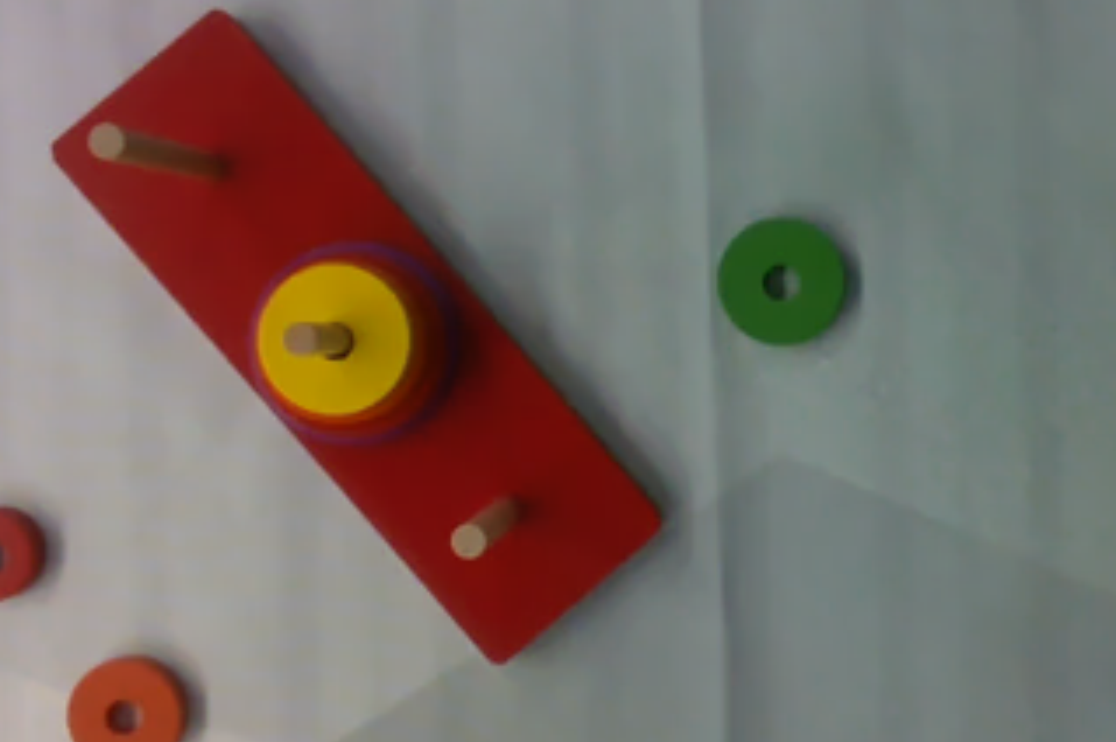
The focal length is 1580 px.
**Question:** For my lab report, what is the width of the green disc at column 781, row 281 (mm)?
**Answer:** 33 millimeters.

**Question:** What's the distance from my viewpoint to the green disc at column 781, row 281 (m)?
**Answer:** 0.420 meters.

